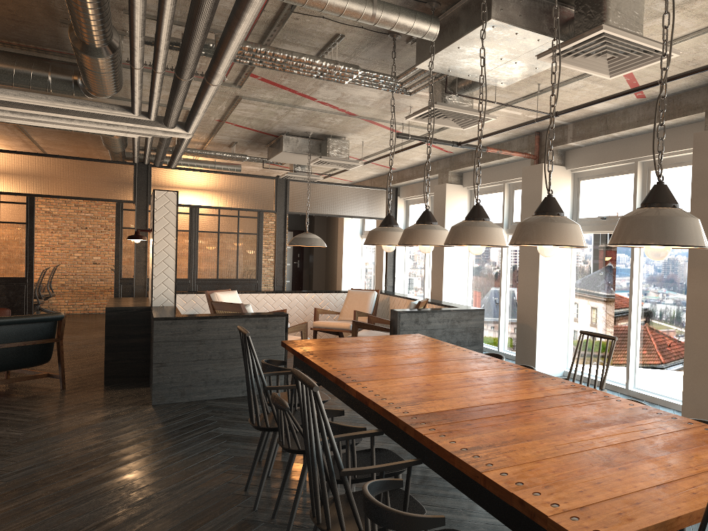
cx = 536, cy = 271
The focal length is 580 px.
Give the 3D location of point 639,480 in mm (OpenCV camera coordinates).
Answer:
(338, 680, 1867)

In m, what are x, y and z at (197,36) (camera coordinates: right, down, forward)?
(-1.94, -1.34, 3.28)

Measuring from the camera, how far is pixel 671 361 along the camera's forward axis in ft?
19.8

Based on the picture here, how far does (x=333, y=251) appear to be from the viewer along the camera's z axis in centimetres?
1585

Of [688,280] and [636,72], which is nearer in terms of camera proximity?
[636,72]

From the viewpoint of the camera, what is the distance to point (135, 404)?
17.7 feet

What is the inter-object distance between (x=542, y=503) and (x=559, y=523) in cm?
12

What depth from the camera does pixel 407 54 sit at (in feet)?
15.2

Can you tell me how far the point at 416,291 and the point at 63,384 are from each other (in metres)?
6.22

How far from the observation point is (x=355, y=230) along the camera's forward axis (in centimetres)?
1417

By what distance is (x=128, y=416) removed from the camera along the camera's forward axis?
5.01m

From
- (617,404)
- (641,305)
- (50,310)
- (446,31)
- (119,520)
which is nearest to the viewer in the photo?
(617,404)

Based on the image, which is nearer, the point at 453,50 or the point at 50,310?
the point at 453,50

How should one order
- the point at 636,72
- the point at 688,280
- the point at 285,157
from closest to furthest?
the point at 636,72 → the point at 688,280 → the point at 285,157

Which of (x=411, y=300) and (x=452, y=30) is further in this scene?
(x=411, y=300)

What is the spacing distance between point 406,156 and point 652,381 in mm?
5620

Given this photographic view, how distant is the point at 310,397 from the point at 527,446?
0.81 metres

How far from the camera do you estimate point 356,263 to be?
14.2 metres

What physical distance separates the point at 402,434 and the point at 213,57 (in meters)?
2.87

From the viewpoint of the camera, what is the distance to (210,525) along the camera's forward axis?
3.11 metres

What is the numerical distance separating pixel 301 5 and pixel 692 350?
3989 millimetres

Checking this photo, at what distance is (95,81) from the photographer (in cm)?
445

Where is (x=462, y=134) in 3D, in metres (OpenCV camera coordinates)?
(-0.98, -1.81, 7.61)
